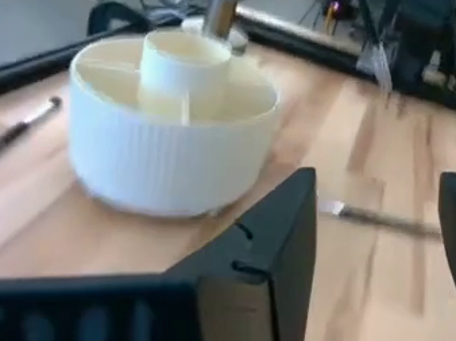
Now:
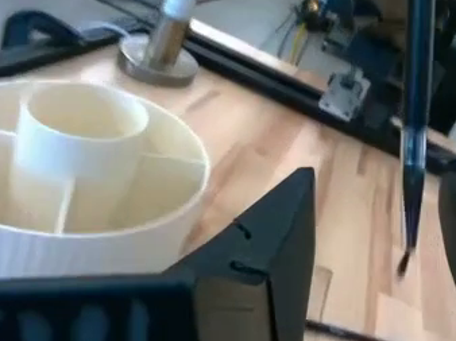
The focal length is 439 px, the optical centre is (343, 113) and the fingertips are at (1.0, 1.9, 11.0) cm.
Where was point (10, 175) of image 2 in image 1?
[138, 97]
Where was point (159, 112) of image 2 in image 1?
[234, 56]
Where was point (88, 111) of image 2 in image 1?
[188, 48]
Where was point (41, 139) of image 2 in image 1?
[158, 65]
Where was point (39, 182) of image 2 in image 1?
[161, 96]
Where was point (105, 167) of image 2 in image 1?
[206, 85]
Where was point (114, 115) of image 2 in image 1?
[207, 50]
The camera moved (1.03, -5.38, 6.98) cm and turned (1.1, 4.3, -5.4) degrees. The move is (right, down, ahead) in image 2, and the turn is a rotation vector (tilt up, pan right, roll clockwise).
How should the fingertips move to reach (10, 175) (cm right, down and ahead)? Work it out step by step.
Same point in image 1: (138, 97)
Lens distortion: small
Corrected for the turn = (138, 97) rotated by (-1.1, -4.3, 5.4) degrees = (99, 83)
Disparity in y = 83 - 175 = -92 px
Pixels from centre = 83 - 113 = -30 px
Depth = (focal length * move down - pixels from centre * move ahead) / disparity = (439 * (-5.38) - (-30) * 6.98) / (-92) = (-2361.82 - (-209.4)) / (-92) = -2152.42 / (-92) = 23.4 cm
Right of the camera ~ -18.1 cm
Down from the camera ~ 3.4 cm
Offset = (right, down, depth) - fingertips = (-18.1, 3.4, 23.4) - (1.0, 1.9, 11.0) = (-19.1, 1.5, 12.4) cm
Is that point where the fingertips would close? no
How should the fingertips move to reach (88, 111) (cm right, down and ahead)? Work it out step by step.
Same point in image 1: (188, 48)
Lens distortion: small
Corrected for the turn = (188, 48) rotated by (-1.1, -4.3, 5.4) degrees = (157, 39)
Disparity in y = 39 - 111 = -72 px
Pixels from centre = 39 - 113 = -74 px
Depth = (focal length * move down - pixels from centre * move ahead) / disparity = (439 * (-5.38) - (-74) * 6.98) / (-72) = (-2361.82 - (-516.52)) / (-72) = -1845.3 / (-72) = 25.6 cm
Right of the camera ~ -15.1 cm
Down from the camera ~ -0.1 cm
Offset = (right, down, depth) - fingertips = (-15.1, -0.1, 25.6) - (1.0, 1.9, 11.0) = (-16.1, -2.0, 14.6) cm
Is that point where the fingertips would close? no
